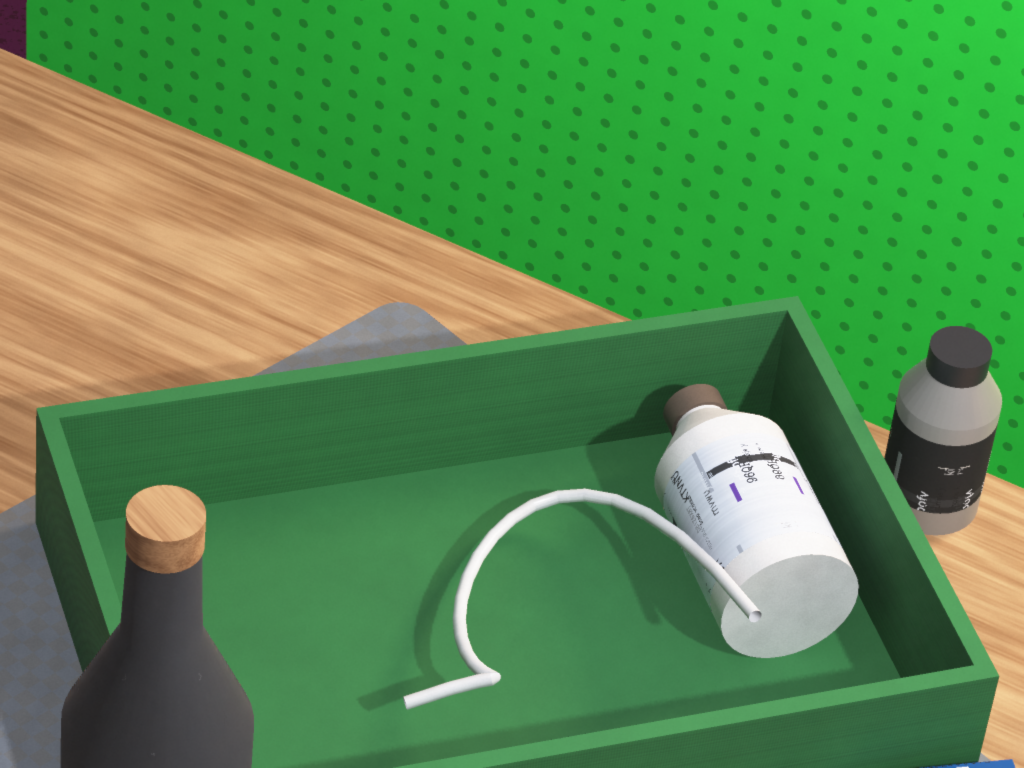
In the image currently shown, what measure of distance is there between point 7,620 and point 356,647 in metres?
0.163

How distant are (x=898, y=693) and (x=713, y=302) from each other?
24.38 inches

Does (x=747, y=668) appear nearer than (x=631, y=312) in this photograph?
Yes

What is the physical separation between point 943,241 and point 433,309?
348 mm

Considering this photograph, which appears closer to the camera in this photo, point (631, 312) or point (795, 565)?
point (795, 565)

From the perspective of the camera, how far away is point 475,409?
1951 millimetres

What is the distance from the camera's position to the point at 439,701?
1859 mm

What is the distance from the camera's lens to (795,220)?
230.7 cm

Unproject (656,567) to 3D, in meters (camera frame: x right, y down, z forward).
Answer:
(0.069, 0.088, 1.935)

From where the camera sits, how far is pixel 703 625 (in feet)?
6.263

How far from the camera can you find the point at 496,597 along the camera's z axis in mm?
1911

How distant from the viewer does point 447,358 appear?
1924mm

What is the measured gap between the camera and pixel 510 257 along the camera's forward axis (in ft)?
8.000

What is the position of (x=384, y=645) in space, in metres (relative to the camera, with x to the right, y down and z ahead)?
(-0.059, 0.122, 1.881)

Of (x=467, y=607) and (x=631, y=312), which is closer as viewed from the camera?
(x=467, y=607)

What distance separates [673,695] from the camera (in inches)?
73.78

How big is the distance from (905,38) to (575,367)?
350 millimetres

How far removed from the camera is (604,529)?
6.399ft

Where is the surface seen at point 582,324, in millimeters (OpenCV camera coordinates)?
(36, -30, 2063)

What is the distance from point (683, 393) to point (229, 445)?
22.2 centimetres

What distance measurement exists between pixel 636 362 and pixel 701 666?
163 millimetres
